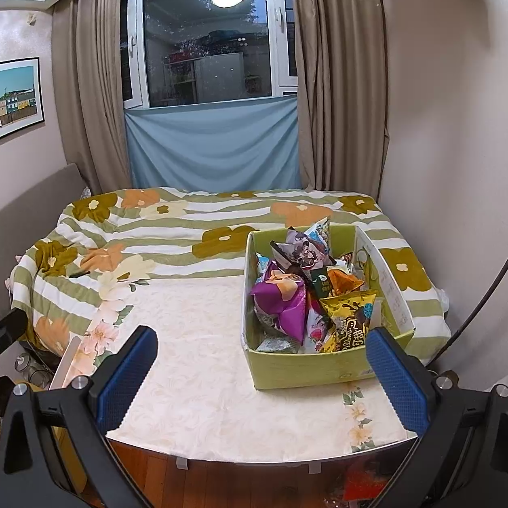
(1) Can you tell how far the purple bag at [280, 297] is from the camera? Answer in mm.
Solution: It's 335 mm away.
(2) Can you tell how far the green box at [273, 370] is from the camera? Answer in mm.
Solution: It's 300 mm away.
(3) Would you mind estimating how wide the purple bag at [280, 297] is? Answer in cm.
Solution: The purple bag at [280, 297]: about 7.9 cm.
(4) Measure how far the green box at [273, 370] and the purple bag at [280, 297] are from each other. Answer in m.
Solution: The distance is about 0.099 m.
